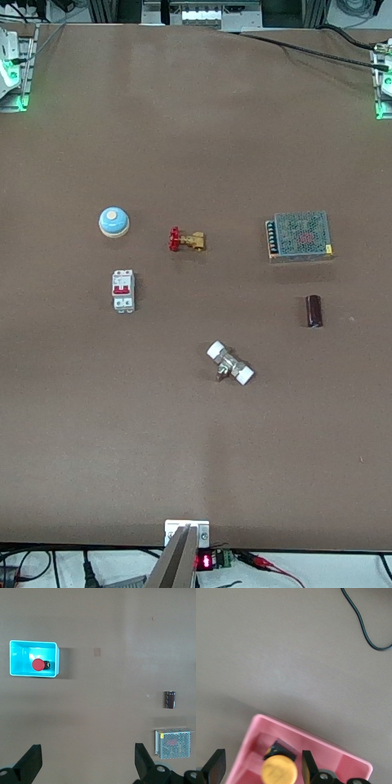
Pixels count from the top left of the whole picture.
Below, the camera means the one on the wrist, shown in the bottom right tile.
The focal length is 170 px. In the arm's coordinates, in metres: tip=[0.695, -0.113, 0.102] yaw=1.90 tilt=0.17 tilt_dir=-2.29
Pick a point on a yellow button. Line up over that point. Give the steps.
Yellow button: pixel (279, 771)
Spot straight below the gripper: (274, 735)
Error right in the image ≈ 0.012 m
Error up in the image ≈ -0.022 m
Image right, in the arm's axes = (cos(yaw), sin(yaw)) = (cos(1.90), sin(1.90)) = (-0.323, 0.946)
Image up, in the arm's axes = (-sin(yaw), cos(yaw)) = (-0.946, -0.323)
Move = error right · image right + error up · image up = 0.012 · (-0.323, 0.946) + (-0.022) · (-0.946, -0.323) = (0.017, 0.018) m
Target = tip + move = (0.695, -0.113) + (0.017, 0.018) = (0.712, -0.095) m
Length of the move = √(0.017² + 0.018²) = 0.025 m
Lined up before the move (within 0.02 m)? 0.025 ≥ 0.02, so no
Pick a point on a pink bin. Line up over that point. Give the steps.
Pink bin: pixel (324, 744)
Spot straight below the gripper: (274, 735)
Error right in the image ≈ 0.063 m
Error up in the image ≈ 0.004 m
Image right, in the arm's axes = (cos(yaw), sin(yaw)) = (cos(1.90), sin(1.90)) = (-0.323, 0.946)
Image up, in the arm's axes = (-sin(yaw), cos(yaw)) = (-0.946, -0.323)
Move = error right · image right + error up · image up = 0.063 · (-0.323, 0.946) + 0.004 · (-0.946, -0.323) = (-0.024, 0.058) m
Target = tip + move = (0.695, -0.113) + (-0.024, 0.058) = (0.671, -0.055) m
Length of the move = √((-0.024)² + 0.058²) = 0.063 m
Lined up before the move (within 0.02 m)? 0.063 ≥ 0.02, so no
